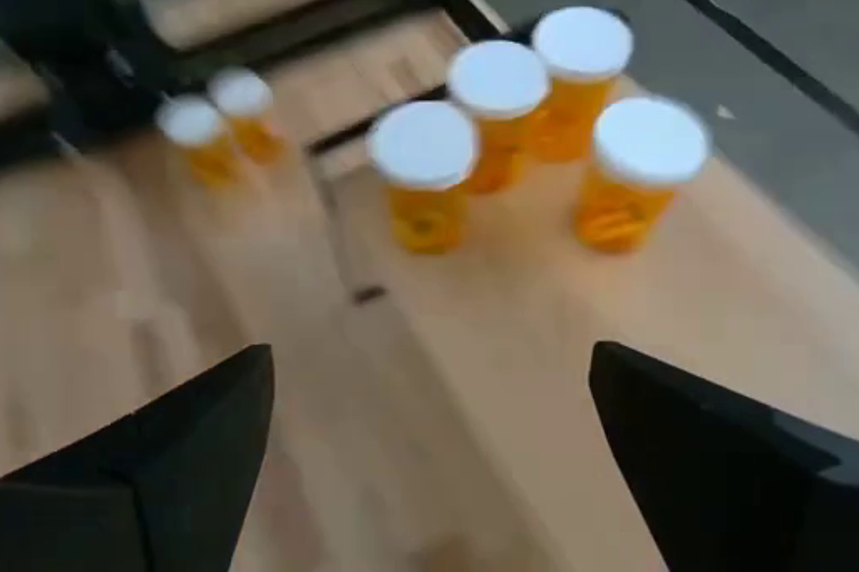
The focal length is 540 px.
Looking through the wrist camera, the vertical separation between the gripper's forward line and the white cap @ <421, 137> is 2.8 centimeters up.
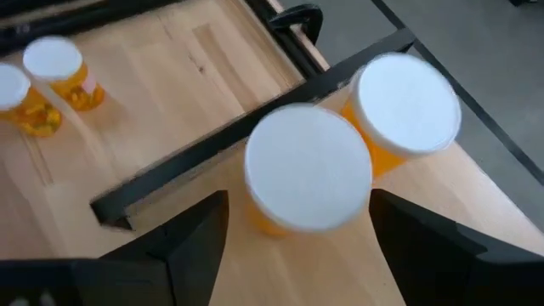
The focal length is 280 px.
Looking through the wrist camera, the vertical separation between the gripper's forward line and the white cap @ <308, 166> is 2.1 centimeters up.
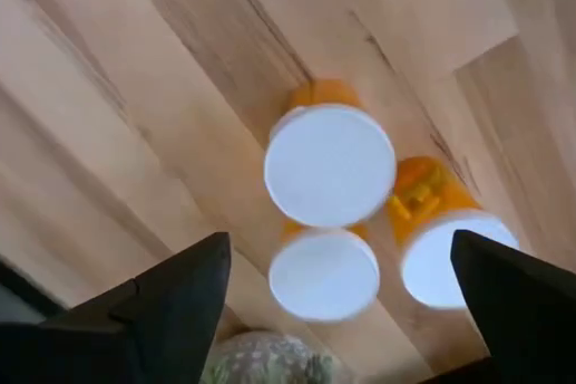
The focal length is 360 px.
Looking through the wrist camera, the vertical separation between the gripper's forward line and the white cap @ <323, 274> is 3.0 centimeters down.
